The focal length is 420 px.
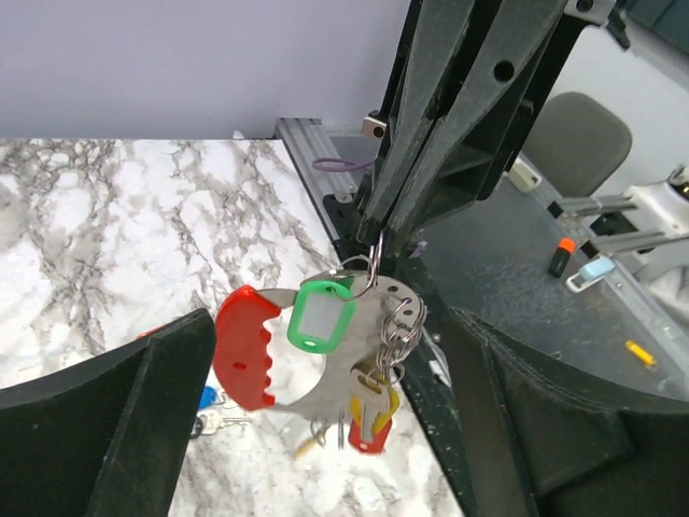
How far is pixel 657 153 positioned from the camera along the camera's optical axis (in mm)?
1743

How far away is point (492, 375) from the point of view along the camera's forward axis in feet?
0.33

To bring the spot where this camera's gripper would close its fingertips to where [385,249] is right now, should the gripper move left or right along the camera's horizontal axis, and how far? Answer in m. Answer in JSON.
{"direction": "right", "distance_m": 0.021}

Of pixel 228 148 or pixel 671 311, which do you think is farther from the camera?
pixel 671 311

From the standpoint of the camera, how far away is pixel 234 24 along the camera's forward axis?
0.62 m

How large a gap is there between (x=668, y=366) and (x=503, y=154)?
712 mm

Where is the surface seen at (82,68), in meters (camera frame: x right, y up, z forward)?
(-0.370, 0.272, 0.580)

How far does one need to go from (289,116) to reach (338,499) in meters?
0.64

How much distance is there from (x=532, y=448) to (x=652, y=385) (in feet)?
2.44

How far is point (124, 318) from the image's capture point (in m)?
0.46

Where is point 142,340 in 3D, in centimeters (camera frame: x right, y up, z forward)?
(-5.2, -2.0, 10.7)

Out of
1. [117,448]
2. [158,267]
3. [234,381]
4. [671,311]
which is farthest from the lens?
[671,311]

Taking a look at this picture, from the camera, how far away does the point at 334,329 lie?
0.16 meters

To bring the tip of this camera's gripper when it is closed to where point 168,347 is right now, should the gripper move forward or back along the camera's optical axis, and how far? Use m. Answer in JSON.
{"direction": "back", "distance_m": 0.039}

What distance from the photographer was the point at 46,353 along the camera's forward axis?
41.8 centimetres

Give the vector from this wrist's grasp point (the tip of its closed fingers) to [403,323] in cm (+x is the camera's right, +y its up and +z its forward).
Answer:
(2.9, -0.5, 2.0)

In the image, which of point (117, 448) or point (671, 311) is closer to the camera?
point (117, 448)

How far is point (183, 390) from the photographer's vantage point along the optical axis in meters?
0.12

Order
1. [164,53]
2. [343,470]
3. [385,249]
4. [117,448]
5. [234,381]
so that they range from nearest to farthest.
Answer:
[117,448] → [385,249] → [234,381] → [343,470] → [164,53]

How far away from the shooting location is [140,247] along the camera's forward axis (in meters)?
0.53

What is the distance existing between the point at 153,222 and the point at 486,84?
19.97 inches

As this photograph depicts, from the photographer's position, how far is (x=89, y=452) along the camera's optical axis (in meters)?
0.08

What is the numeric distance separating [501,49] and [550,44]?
1.61 inches

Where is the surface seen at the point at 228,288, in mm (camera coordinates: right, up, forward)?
(-151, -30, 532)

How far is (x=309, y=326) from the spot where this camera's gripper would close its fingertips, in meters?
0.02

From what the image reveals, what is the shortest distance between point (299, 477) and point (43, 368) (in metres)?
0.27
